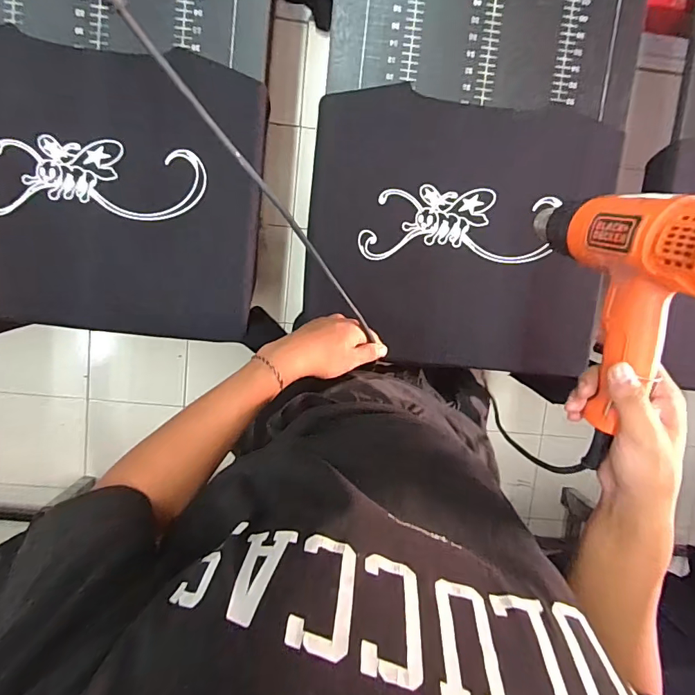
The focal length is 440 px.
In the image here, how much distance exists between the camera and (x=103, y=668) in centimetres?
20.8

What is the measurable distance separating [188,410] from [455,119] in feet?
1.60

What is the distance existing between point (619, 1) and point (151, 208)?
66.6 centimetres

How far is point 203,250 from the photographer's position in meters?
0.58

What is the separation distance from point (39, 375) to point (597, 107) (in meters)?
1.87

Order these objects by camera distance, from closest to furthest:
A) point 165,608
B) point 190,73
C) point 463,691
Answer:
point 463,691 < point 165,608 < point 190,73

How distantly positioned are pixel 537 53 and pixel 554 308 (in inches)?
13.12

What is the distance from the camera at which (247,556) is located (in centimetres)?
26.5

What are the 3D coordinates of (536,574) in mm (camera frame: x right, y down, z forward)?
(133, 160, 309)

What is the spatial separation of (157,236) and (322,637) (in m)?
0.52

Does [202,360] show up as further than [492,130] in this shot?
Yes

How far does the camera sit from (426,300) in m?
0.60

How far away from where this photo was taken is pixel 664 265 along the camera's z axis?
30.8 cm

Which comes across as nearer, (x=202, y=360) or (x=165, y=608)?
(x=165, y=608)

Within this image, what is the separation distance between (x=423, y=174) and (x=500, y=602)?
1.610 ft

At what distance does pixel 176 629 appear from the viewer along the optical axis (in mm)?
225

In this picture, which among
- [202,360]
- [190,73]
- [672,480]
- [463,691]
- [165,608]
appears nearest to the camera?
[463,691]

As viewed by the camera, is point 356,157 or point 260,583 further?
point 356,157

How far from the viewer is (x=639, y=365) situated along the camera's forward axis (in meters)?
0.34

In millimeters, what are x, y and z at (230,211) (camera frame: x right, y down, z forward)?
(-152, -177, 570)

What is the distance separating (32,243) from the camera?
22.22 inches

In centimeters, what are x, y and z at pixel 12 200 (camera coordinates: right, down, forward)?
(-42.3, -18.6, 55.5)

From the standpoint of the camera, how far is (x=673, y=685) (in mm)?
960
